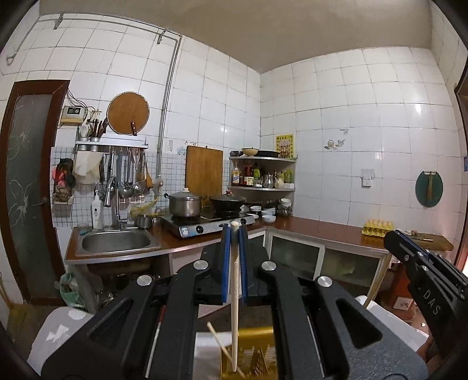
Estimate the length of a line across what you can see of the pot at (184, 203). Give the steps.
Physical span ≈ 23.3 cm
Edge pixels: (169, 202), (201, 202)
Span in the image = 201 − 169 = 32 px
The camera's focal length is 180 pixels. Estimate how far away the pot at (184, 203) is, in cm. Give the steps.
Distance = focal length × physical span / span in the image = 180 × 23.3 / 32 = 131.1 cm
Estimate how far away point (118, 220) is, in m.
1.137
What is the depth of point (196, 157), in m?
1.682
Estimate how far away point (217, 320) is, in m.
1.152
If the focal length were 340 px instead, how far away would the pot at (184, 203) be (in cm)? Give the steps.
Distance = focal length × physical span / span in the image = 340 × 23.3 / 32 = 247.6 cm
